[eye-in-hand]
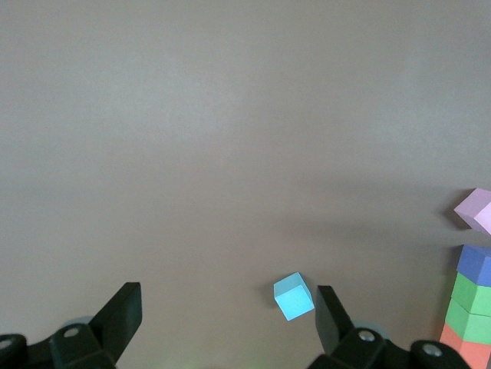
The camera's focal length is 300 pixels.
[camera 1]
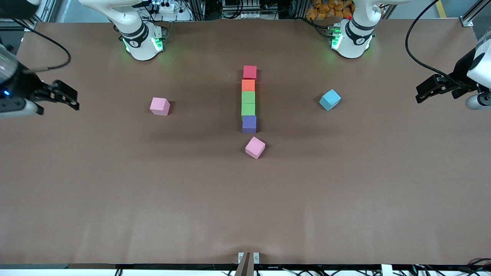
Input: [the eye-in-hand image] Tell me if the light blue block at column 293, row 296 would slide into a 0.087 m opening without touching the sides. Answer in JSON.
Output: {"answer": true}
